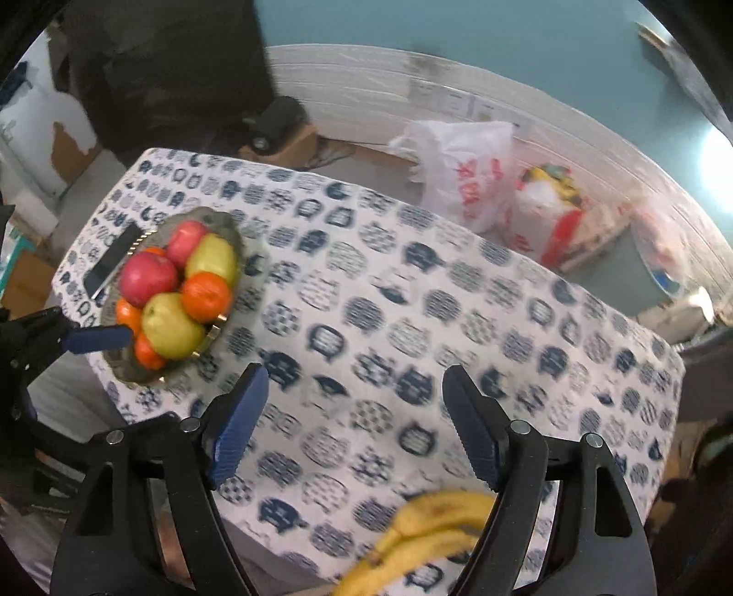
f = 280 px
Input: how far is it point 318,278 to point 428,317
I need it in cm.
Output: 12.0 centimeters
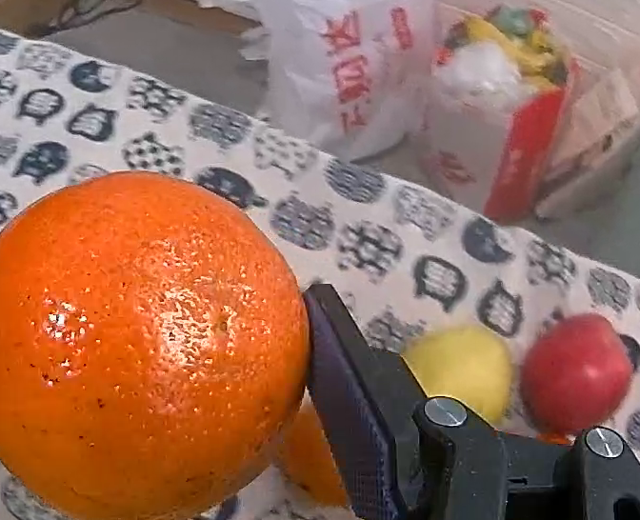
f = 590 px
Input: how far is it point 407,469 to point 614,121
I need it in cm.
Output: 79.3 centimeters
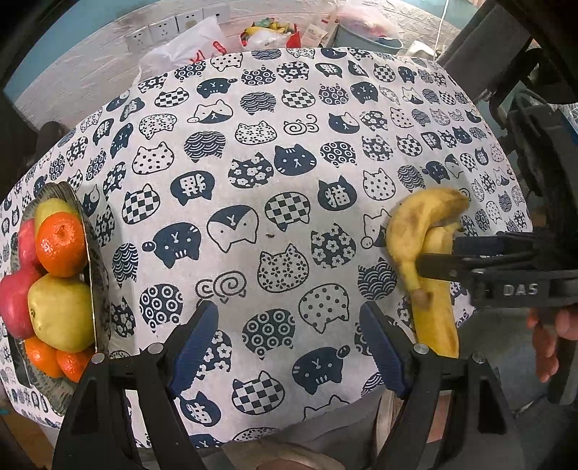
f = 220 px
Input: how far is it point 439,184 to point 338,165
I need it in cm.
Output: 14.2 centimeters
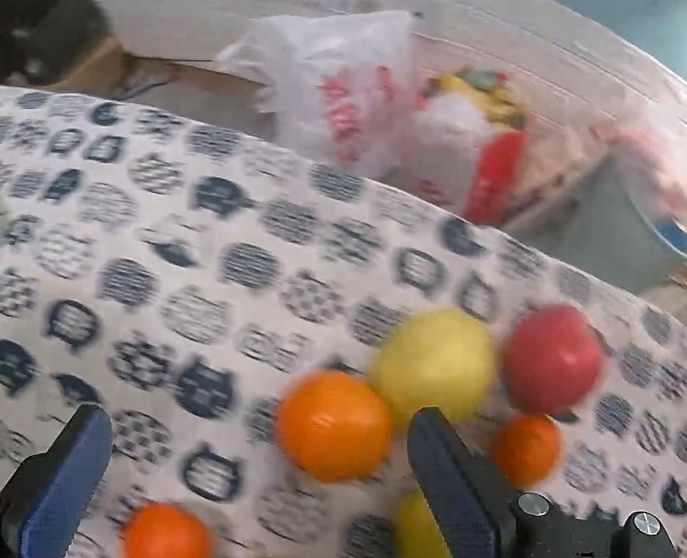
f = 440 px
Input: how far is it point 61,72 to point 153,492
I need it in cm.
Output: 87.4 centimeters
